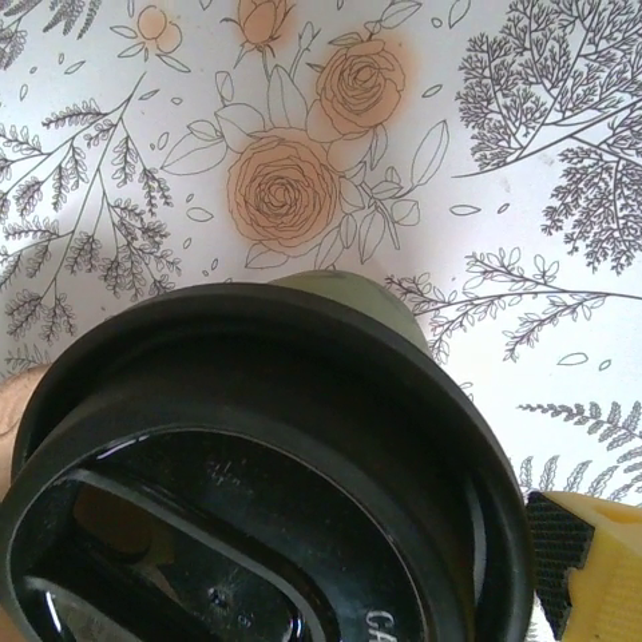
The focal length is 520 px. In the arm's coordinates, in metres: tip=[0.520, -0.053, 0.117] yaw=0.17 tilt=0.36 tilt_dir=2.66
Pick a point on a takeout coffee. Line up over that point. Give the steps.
Takeout coffee: at (269, 480)
Where the gripper would land: (267, 519)
Offset right in the picture: about 0.007 m
Offset up in the picture: about 0.020 m
Picture right, in the arm's axes = (cos(yaw), sin(yaw)) = (cos(0.17), sin(0.17)) = (0.986, 0.169)
Picture up, in the arm's axes = (-sin(yaw), cos(yaw)) = (-0.169, 0.986)
Move = offset right * picture right + offset up * picture up = 0.007 * (0.986, 0.169) + 0.020 * (-0.169, 0.986) = (0.004, 0.021) m
Target = tip + move = (0.520, -0.053) + (0.004, 0.021) = (0.524, -0.032) m
Distance to move = sqrt(0.004^2 + 0.021^2) = 0.021 m
Lined up to begin with (within 0.02 m)? 0.021 >= 0.02, so no
